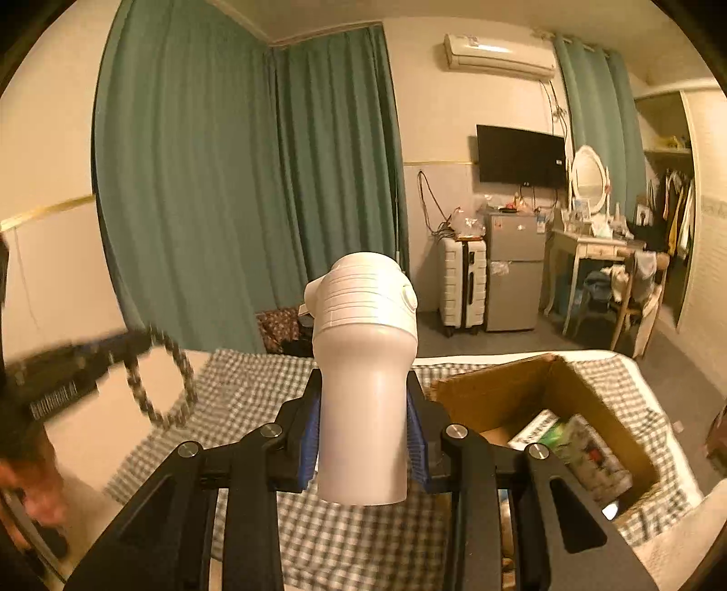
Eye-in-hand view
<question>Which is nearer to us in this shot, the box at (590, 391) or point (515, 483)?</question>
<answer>point (515, 483)</answer>
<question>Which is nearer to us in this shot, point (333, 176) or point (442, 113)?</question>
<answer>point (442, 113)</answer>
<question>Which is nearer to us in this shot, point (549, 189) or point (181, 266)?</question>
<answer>point (181, 266)</answer>
